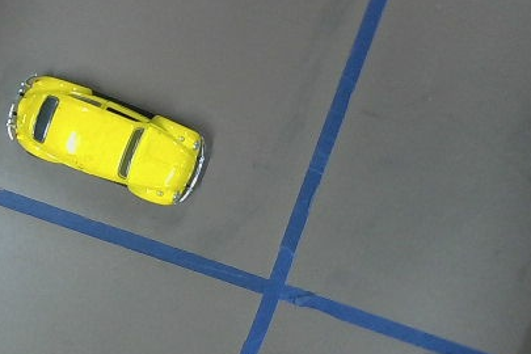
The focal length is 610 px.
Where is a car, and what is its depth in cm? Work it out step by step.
Location: (71, 126)
Edges: (13, 102), (200, 176)
Apparent size = √((200 - 13)² + (176 - 102)²) = 201 px
True size ≈ 11.6 cm
Depth = focal length × true size / apparent size = 610 × 11.6 / 201 = 35.2 cm
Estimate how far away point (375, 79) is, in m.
0.366
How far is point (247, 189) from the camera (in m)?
0.371
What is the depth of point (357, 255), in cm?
37.5
